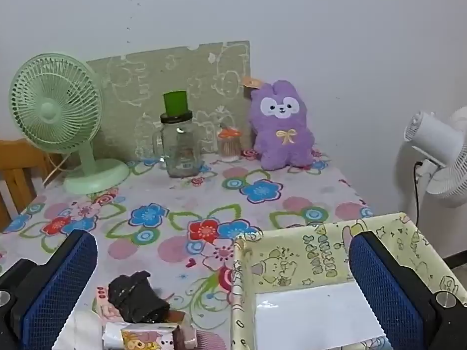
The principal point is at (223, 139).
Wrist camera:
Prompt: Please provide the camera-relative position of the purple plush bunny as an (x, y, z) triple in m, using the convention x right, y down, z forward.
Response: (0.127, -0.078, 0.680)

